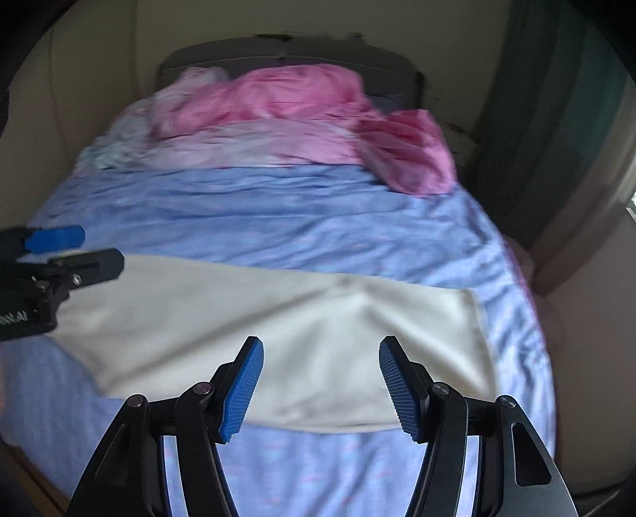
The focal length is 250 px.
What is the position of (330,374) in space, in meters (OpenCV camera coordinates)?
(0.012, 0.140, 0.318)

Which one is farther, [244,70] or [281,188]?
[244,70]

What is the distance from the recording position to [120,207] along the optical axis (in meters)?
0.405

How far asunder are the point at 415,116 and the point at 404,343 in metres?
0.638

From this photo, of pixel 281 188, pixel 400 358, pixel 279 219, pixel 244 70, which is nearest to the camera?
pixel 400 358

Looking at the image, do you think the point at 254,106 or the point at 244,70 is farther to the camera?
the point at 244,70

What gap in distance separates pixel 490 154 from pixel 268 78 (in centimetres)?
158.6

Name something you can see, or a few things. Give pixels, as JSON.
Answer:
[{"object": "dark headboard", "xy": [286, 52]}]

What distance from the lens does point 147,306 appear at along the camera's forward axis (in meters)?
0.319

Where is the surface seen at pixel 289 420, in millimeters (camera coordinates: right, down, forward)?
(-40, 187, 271)

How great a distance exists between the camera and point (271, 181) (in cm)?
53.2

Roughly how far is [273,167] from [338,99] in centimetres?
46.8

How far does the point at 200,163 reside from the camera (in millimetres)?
511

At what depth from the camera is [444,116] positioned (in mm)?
1506

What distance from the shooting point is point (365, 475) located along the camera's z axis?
0.787 feet

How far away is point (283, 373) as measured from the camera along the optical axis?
31.0cm

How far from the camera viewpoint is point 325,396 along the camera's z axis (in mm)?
299

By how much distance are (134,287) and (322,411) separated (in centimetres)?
35.9
